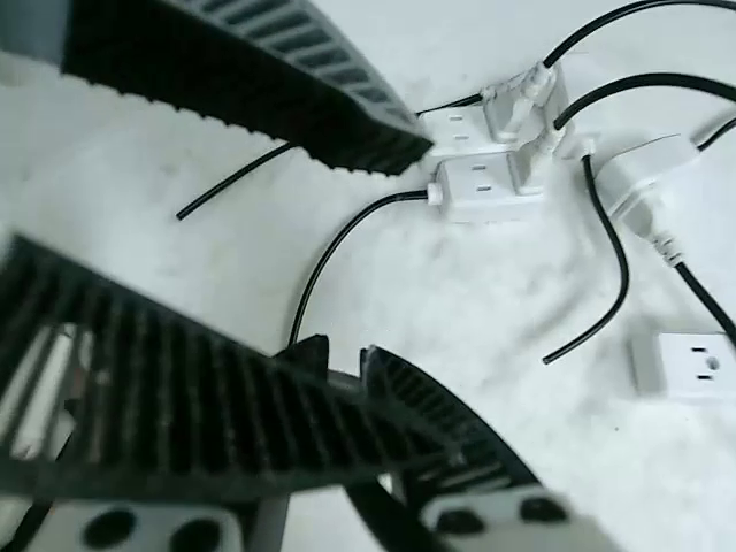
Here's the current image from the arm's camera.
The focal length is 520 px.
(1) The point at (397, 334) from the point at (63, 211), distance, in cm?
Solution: approximately 17.2 cm
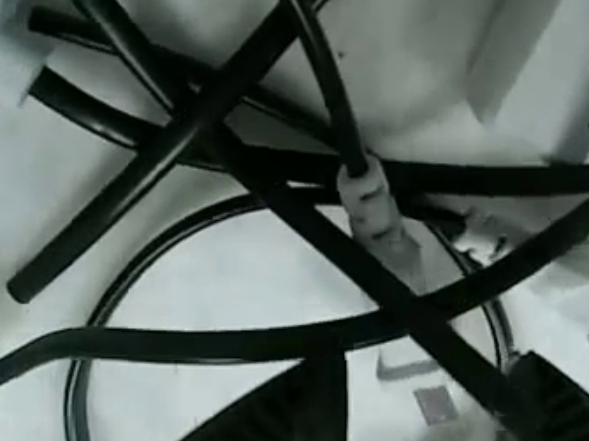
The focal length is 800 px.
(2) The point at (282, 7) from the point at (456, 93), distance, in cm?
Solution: approximately 3.7 cm
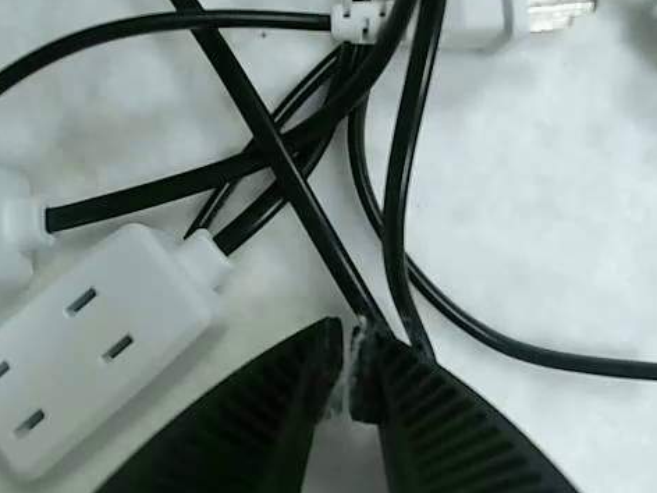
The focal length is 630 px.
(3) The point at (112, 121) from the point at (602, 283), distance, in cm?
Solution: approximately 11.4 cm
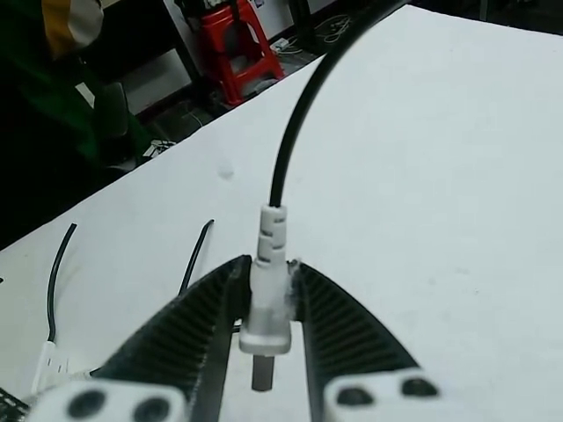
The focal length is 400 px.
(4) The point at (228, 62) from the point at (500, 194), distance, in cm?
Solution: approximately 122.8 cm
